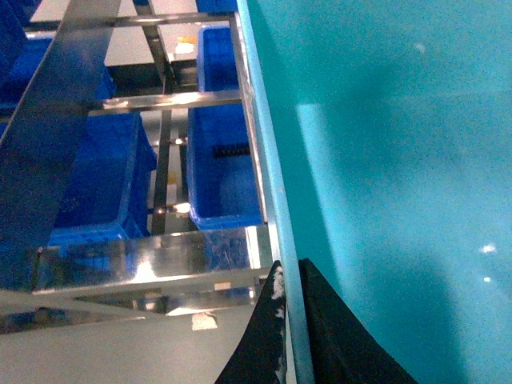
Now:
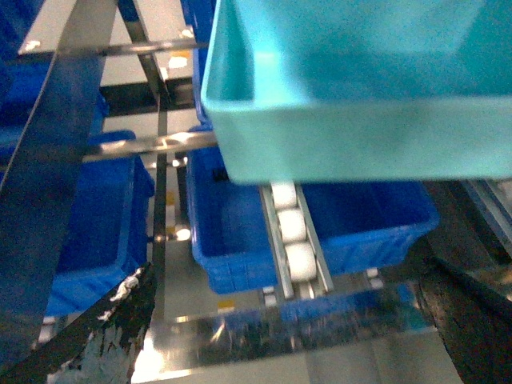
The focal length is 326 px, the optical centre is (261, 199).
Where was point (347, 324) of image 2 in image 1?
hidden
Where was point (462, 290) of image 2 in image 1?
on the gripper
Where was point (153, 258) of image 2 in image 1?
[152, 228]
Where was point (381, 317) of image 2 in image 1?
hidden
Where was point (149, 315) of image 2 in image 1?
on the gripper
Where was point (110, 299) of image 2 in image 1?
on the gripper
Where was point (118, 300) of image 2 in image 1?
on the gripper
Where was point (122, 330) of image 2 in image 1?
on the gripper
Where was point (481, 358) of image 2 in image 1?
on the gripper
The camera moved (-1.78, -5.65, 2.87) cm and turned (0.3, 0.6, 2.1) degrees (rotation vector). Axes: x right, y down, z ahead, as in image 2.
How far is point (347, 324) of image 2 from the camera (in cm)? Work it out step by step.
In image 1: hidden, so can't triangulate
Estimated depth ≈ 24.0 cm
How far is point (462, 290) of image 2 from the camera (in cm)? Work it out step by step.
In image 1: it moves with the camera, so can't triangulate
Estimated depth ≈ 8.2 cm
